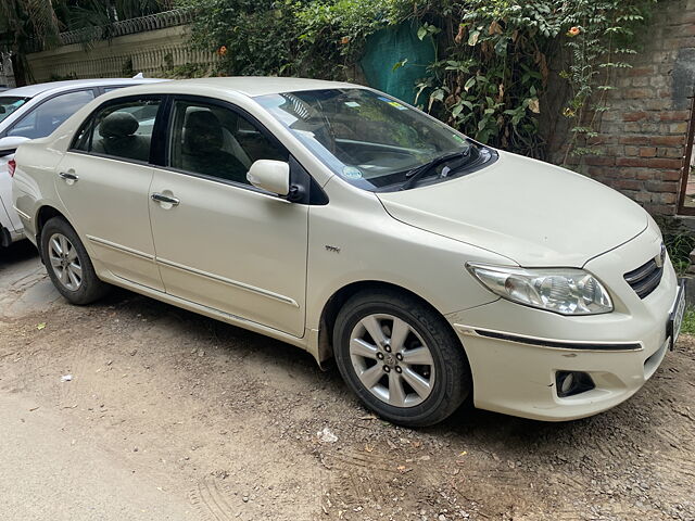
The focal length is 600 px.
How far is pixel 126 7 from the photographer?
436 inches

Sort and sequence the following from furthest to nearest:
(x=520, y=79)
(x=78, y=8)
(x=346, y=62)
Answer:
(x=78, y=8), (x=346, y=62), (x=520, y=79)

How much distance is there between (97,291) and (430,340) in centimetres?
290

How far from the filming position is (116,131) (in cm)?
409

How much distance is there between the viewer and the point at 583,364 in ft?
8.16

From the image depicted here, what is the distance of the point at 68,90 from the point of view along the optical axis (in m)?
5.93

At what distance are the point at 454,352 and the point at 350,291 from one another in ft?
2.05

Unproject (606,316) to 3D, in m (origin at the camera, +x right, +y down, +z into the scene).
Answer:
(1.08, 0.23, 2.52)

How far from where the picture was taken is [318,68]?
23.1 feet

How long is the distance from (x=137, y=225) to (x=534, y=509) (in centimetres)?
279

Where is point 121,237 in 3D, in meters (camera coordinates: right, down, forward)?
(-1.49, -0.15, 3.98)

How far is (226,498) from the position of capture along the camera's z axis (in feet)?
8.61

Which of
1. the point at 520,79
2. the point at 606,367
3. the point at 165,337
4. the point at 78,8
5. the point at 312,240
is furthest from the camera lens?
the point at 78,8

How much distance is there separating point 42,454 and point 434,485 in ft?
6.26

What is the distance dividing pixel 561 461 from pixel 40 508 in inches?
91.1

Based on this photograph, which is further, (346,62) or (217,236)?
(346,62)

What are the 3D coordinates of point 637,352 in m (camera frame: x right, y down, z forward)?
(1.22, 0.39, 2.54)

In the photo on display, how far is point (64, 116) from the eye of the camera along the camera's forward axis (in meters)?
5.95

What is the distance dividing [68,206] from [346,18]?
142 inches

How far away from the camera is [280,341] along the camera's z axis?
12.3 ft

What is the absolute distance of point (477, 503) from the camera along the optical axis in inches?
99.6

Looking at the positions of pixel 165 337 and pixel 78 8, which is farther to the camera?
pixel 78 8

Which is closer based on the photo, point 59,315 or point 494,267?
point 494,267
